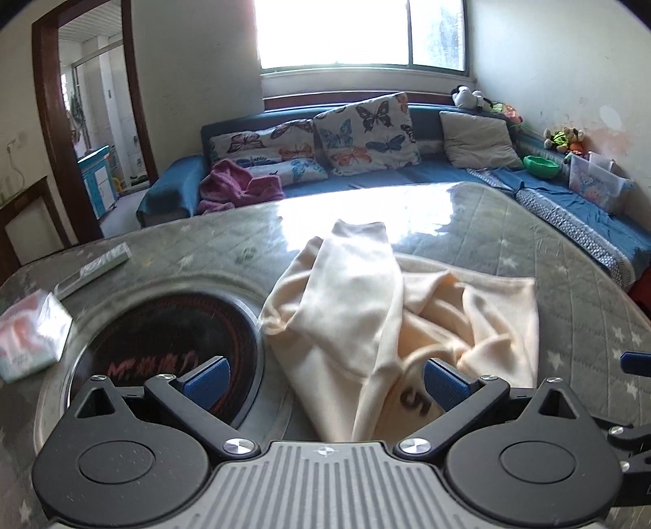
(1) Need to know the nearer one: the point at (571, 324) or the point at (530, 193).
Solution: point at (571, 324)
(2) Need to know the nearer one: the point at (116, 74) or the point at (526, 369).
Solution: point at (526, 369)
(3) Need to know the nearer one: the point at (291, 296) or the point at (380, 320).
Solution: point at (380, 320)
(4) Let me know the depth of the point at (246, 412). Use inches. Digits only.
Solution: 8.7
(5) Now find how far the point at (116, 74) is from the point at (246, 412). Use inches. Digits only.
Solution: 181.9
